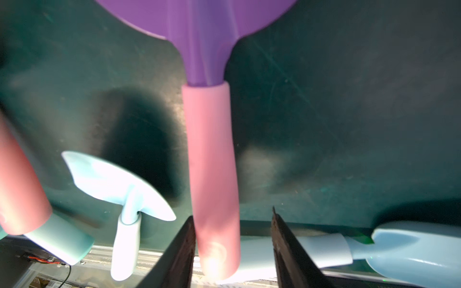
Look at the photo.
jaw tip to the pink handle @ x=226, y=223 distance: 2.1 cm.
